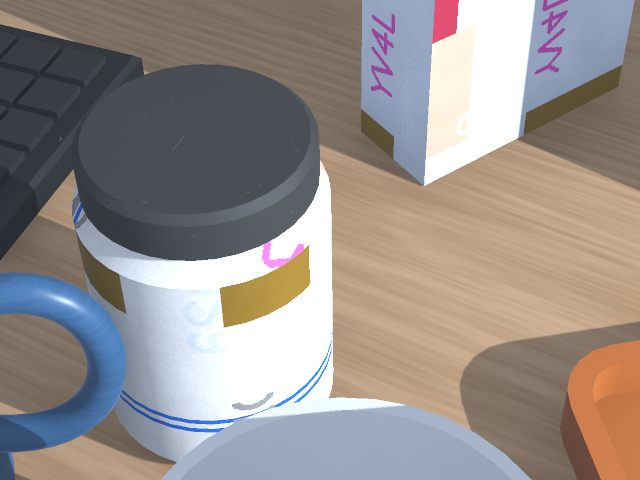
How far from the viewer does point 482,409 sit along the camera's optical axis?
1.193 ft

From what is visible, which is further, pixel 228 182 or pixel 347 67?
pixel 347 67

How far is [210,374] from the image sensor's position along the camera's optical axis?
0.315m

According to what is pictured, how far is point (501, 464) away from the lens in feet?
0.771

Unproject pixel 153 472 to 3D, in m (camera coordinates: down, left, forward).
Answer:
(0.065, 0.046, 0.350)

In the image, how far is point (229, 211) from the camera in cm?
28.4

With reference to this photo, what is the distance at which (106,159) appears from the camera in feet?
0.972

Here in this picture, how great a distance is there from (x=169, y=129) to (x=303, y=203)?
0.123 feet

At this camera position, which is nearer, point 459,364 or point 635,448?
point 635,448

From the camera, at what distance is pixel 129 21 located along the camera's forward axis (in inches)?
19.85

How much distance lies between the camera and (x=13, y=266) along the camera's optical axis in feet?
1.337

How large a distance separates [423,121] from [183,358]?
14.0 cm

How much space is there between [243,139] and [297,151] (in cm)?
1.4

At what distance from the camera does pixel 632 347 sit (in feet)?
1.171

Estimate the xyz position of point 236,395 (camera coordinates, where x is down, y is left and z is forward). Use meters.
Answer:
(0.040, 0.021, 0.323)

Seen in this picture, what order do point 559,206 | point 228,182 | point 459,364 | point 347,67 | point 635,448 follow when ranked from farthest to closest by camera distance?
point 347,67, point 559,206, point 459,364, point 635,448, point 228,182

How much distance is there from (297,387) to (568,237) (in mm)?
124
